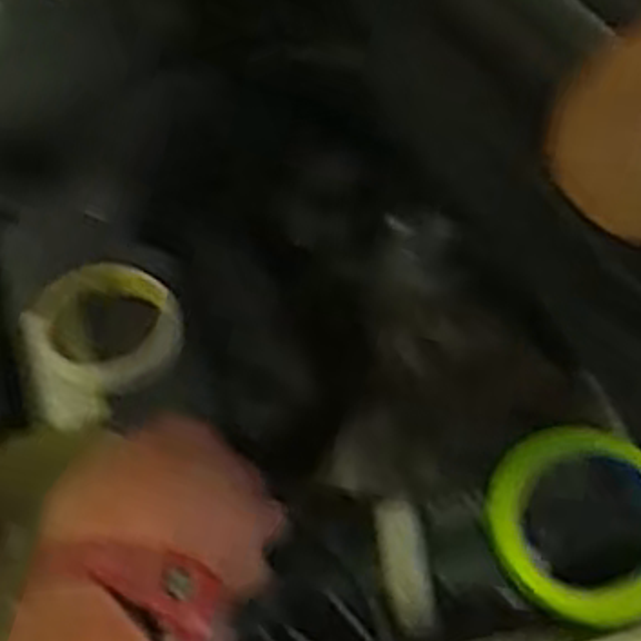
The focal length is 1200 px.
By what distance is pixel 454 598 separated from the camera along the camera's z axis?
0.618m

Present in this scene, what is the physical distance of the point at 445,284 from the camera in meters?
0.797

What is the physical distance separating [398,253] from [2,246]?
0.307 metres

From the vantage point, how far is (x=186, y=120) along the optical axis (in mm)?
1015

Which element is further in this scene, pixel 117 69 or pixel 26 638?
pixel 117 69

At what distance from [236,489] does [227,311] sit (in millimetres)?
287

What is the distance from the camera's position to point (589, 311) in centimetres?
75.5

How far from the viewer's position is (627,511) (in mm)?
601

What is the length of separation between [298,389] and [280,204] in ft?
0.637

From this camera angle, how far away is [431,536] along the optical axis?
0.624 meters

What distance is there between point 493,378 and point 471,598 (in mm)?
181

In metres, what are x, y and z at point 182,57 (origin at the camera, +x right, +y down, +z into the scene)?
(-0.119, -0.226, 1.044)

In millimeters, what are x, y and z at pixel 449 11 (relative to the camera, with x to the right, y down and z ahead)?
(95, -226, 894)

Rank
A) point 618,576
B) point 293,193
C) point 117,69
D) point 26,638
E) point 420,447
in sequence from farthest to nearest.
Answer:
1. point 117,69
2. point 293,193
3. point 420,447
4. point 618,576
5. point 26,638

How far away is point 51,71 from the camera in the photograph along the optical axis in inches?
43.08

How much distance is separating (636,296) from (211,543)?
366 millimetres

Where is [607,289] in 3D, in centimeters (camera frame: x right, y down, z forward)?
(17.7, -1.9, 74.5)

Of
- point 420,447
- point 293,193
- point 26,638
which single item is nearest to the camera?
point 26,638

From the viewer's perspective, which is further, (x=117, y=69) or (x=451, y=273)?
(x=117, y=69)

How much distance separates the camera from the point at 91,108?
103.8 centimetres

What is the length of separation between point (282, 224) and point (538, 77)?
215 mm

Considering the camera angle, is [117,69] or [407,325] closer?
[407,325]

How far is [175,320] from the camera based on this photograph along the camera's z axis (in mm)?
777
